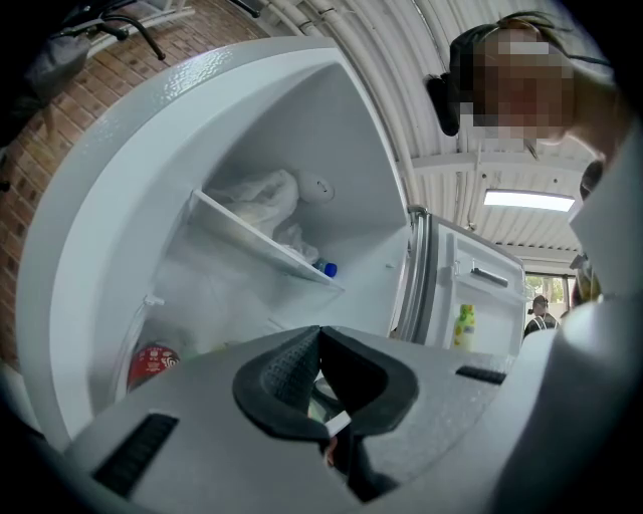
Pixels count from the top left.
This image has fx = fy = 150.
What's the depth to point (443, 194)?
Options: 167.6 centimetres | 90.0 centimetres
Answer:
167.6 centimetres
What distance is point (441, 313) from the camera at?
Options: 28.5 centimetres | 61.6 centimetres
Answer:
28.5 centimetres
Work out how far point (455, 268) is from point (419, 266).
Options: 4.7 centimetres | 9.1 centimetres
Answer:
9.1 centimetres
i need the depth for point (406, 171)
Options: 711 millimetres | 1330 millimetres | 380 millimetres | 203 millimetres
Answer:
1330 millimetres
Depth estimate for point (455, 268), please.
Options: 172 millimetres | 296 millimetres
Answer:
296 millimetres
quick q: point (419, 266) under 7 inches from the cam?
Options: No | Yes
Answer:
No
